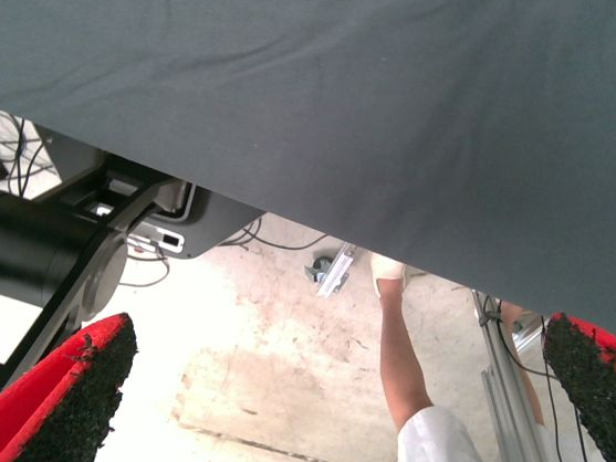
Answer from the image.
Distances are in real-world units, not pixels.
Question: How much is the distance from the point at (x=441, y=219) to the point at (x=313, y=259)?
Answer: 1054 mm

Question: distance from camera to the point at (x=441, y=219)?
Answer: 245 mm

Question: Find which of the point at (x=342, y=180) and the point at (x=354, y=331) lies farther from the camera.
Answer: the point at (x=354, y=331)

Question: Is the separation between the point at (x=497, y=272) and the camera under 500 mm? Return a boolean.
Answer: true

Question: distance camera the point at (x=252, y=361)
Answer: 1625 mm

